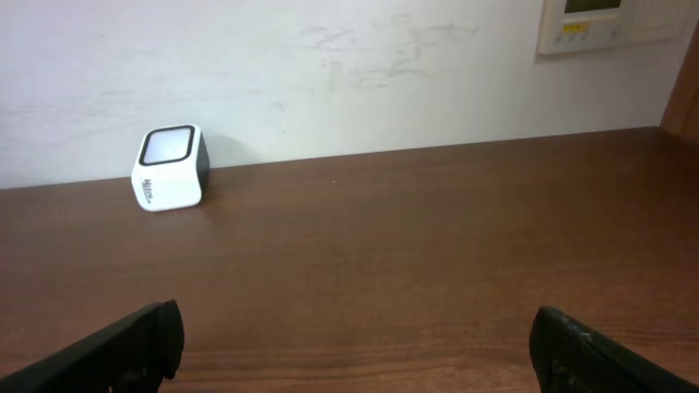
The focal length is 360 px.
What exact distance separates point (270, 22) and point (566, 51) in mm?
457

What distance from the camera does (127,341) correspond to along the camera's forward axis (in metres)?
0.077

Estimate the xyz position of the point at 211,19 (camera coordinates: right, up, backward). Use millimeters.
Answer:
(-198, 259, -517)

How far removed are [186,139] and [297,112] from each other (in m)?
0.180

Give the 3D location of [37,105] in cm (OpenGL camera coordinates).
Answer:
(-50.7, 14.8, -57.6)

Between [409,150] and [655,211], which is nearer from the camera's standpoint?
[655,211]

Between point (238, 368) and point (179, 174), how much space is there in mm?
310

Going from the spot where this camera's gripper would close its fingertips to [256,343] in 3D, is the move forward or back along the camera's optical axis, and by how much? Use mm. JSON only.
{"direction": "forward", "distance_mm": 203}

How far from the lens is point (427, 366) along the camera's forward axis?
0.873 ft

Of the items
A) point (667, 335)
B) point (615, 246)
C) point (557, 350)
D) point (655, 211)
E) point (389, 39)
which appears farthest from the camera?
point (389, 39)

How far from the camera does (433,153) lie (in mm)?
609

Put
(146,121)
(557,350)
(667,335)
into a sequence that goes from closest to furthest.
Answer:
(557,350) → (667,335) → (146,121)

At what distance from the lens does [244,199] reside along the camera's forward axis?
0.523 metres

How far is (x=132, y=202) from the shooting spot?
1.800 ft

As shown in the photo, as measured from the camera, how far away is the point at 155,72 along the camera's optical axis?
0.555 m

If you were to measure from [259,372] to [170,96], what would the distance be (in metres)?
0.476

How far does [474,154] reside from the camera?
589mm

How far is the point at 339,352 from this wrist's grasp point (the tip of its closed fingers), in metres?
0.209

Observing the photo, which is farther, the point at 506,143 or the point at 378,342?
the point at 506,143

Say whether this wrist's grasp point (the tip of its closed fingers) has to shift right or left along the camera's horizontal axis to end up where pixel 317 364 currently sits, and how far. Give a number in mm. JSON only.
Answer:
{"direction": "left", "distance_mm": 23}

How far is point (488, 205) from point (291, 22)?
0.383 meters

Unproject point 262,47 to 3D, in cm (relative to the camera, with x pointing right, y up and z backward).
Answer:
(-12.8, 22.6, -53.9)

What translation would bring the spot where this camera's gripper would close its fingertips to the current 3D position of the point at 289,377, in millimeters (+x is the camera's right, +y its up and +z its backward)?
(-43, -104, -173)

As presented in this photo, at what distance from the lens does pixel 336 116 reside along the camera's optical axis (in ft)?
1.965

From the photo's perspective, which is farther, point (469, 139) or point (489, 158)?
point (469, 139)

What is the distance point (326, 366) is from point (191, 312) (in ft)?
0.479

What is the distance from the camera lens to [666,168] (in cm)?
49.1
